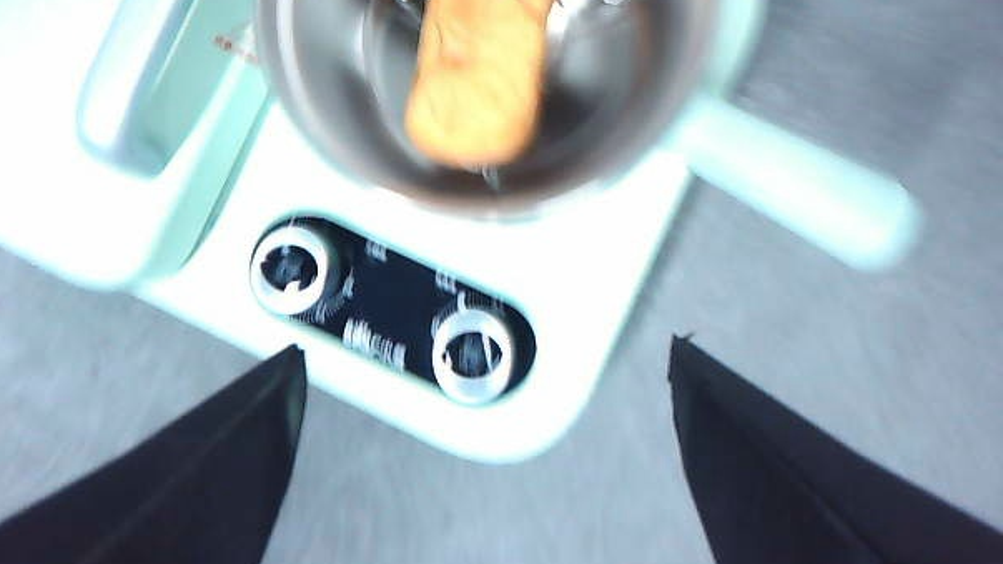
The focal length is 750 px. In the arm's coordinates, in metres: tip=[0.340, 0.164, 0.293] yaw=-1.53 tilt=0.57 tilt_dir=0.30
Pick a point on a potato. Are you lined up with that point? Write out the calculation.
Potato: pixel (478, 42)
Spot straight below the gripper: (559, 341)
Offset right in the picture: about -0.020 m
Offset up in the picture: about 0.100 m
Picture right, in the arm's axes = (cos(yaw), sin(yaw)) = (cos(-1.53), sin(-1.53)) = (0.041, -0.999)
Picture up, in the arm's axes = (-sin(yaw), cos(yaw)) = (0.999, 0.041)
Move = offset right * picture right + offset up * picture up = -0.020 * (0.041, -0.999) + 0.100 * (0.999, 0.041) = (0.099, 0.024) m
New position = tip + move = (0.340, 0.164) + (0.099, 0.024) = (0.439, 0.188) m
Distance to move = sqrt(0.099^2 + 0.024^2) = 0.102 m
Lined up (within 0.02 m)? 0.102 >= 0.02, so no
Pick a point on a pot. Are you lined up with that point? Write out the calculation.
Pot: pixel (313, 24)
Spot straight below the gripper: (559, 341)
Offset right in the picture: about -0.080 m
Offset up in the picture: about 0.111 m
Picture right, in the arm's axes = (cos(yaw), sin(yaw)) = (cos(-1.53), sin(-1.53)) = (0.041, -0.999)
Picture up, in the arm's axes = (-sin(yaw), cos(yaw)) = (0.999, 0.041)
Move = offset right * picture right + offset up * picture up = -0.080 * (0.041, -0.999) + 0.111 * (0.999, 0.041) = (0.108, 0.084) m
New position = tip + move = (0.340, 0.164) + (0.108, 0.084) = (0.448, 0.248) m
Distance to move = sqrt(0.108^2 + 0.084^2) = 0.137 m
Lined up (within 0.02 m)? 0.137 >= 0.02, so no
